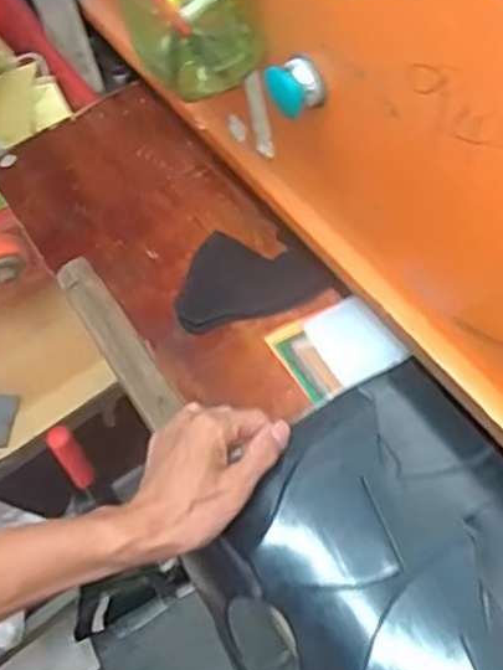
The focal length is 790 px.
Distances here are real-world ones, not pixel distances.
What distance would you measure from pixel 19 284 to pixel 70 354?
0.470ft

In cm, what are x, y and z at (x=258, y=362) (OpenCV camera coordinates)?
(0.7, 2.0, 69.8)

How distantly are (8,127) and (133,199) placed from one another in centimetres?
40.9

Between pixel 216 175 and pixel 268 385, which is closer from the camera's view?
pixel 268 385

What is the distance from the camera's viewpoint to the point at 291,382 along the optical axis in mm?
691

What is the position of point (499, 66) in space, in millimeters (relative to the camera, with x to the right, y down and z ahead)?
(114, -122, 344)

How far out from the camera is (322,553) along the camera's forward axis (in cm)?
58.7

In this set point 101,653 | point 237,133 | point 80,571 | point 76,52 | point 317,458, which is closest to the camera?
point 80,571

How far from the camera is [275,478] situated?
24.12 inches

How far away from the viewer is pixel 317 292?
2.365ft

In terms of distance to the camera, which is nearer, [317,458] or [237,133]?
[317,458]

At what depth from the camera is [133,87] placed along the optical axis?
3.040 feet

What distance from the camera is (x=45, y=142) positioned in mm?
900

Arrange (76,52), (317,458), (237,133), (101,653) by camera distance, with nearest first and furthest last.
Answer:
(317,458)
(237,133)
(76,52)
(101,653)

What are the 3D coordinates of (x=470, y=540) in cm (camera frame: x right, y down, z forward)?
(14.7, 13.3, 56.7)

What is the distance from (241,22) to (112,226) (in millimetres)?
314

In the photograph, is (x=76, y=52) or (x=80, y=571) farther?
(x=76, y=52)

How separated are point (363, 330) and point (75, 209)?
35.1cm

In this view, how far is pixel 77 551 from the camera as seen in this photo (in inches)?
21.37

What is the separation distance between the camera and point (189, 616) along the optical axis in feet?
4.997

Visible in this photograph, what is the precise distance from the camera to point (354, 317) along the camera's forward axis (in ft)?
2.191

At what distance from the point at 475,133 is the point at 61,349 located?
70.1 centimetres

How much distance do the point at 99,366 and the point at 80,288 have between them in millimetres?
220
